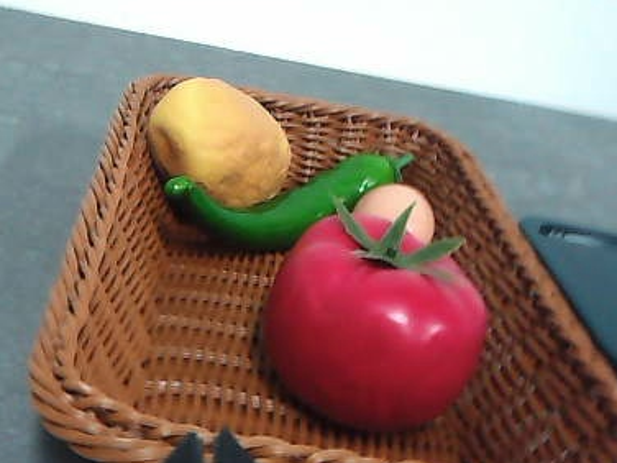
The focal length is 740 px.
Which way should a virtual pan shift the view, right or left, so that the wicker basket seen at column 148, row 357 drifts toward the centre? left
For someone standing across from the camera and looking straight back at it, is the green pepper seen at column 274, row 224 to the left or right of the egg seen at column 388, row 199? right
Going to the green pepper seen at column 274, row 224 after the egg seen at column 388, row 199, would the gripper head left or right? left
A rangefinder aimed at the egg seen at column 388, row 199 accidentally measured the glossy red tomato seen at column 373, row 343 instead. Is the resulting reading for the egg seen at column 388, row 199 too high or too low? too low
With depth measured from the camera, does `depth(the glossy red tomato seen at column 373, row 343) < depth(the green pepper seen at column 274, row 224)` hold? yes
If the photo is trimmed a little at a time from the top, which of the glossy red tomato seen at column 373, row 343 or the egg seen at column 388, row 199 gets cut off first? the egg
